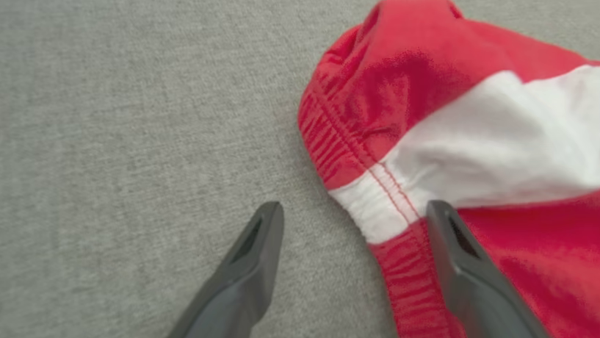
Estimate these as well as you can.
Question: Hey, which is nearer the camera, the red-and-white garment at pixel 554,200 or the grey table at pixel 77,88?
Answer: The red-and-white garment is closer to the camera.

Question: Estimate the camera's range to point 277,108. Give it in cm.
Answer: 14.8 cm.

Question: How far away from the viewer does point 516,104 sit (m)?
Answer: 0.085 m.

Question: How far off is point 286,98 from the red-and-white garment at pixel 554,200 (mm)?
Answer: Approximately 105 mm.

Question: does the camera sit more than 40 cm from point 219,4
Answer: no

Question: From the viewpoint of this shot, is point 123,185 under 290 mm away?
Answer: yes

